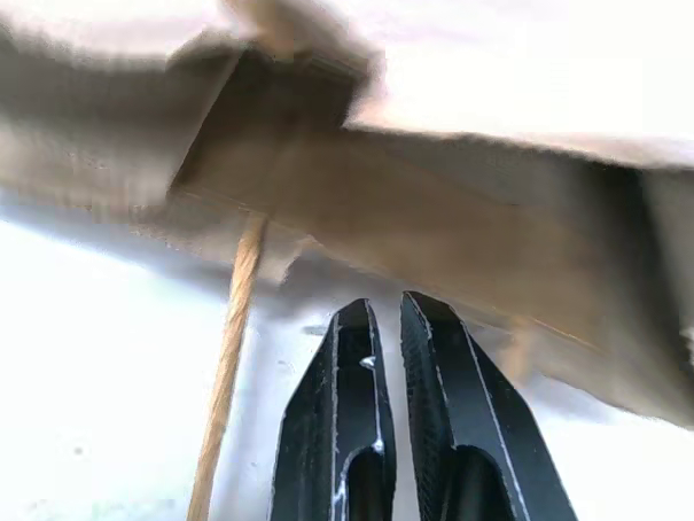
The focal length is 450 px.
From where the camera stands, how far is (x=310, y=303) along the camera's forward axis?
111 millimetres

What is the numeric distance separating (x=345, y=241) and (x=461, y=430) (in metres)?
0.054

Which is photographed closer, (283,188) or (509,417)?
(509,417)

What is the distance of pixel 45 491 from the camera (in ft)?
0.291

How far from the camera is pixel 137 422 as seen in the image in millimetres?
98

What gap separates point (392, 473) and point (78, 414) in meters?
0.072

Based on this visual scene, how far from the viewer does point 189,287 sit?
4.51 inches

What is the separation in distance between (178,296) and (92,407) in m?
0.031

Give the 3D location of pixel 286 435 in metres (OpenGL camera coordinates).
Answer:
(-0.009, -0.025, -0.065)

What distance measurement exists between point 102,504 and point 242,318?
0.047 metres

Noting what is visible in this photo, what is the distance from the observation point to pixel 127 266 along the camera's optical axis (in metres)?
0.113

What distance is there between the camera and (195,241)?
10.1cm

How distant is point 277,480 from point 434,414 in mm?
24

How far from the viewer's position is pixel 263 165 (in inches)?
4.01

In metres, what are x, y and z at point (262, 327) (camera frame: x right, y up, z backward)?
(-0.020, -0.016, -0.106)

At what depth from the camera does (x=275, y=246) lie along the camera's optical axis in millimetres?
104

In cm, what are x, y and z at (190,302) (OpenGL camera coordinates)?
(-3.9, -1.1, -11.3)

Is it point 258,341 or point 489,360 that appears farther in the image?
point 258,341

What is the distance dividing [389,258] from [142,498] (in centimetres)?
7.4

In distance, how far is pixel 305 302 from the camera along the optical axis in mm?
111

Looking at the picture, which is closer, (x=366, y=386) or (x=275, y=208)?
(x=366, y=386)
